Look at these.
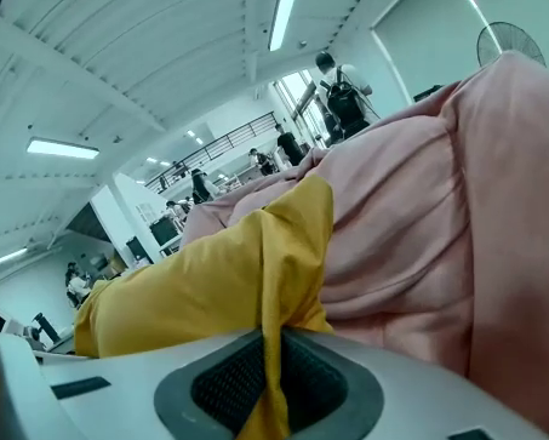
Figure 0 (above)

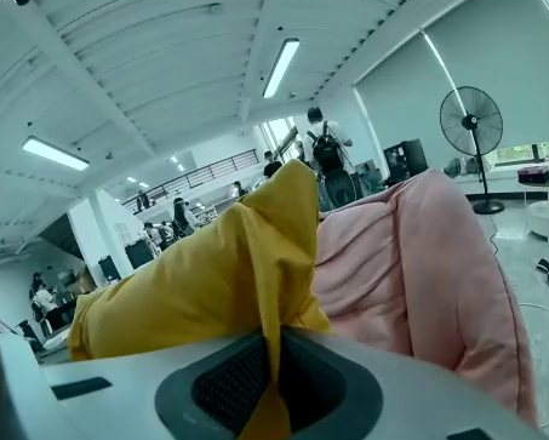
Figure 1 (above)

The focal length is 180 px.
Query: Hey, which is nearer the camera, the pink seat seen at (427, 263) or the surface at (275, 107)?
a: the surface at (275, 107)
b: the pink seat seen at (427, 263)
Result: b
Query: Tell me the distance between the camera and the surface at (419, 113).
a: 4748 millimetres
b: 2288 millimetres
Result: b
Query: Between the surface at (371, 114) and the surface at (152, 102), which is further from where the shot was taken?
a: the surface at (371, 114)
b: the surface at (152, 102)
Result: a
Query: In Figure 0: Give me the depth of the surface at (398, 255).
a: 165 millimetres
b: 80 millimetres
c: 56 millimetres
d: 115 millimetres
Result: a
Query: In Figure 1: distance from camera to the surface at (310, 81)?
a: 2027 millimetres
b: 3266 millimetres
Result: b
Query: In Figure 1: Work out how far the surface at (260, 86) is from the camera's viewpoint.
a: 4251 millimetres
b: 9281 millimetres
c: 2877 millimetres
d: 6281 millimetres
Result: c
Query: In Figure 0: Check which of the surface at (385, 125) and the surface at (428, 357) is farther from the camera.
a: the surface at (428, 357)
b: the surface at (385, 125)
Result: b
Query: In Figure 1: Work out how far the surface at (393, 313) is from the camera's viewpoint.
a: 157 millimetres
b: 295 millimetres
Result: b
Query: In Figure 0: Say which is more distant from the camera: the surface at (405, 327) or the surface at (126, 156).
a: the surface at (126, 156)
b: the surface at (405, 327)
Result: a
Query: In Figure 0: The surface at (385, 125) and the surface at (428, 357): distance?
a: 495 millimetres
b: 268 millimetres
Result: b
